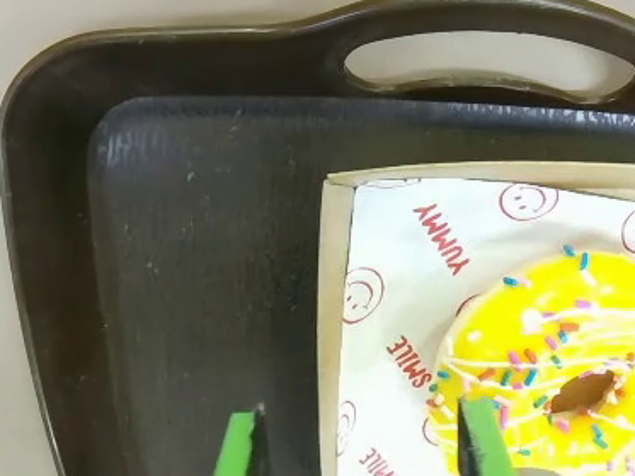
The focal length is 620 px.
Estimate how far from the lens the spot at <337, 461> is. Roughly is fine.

8 inches.

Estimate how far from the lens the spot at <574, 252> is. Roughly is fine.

7 inches.

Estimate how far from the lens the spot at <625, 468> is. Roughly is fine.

7 inches.

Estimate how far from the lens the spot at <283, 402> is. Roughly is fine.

9 inches.

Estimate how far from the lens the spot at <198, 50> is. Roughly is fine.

7 inches.

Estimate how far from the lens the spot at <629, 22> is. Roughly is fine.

6 inches.

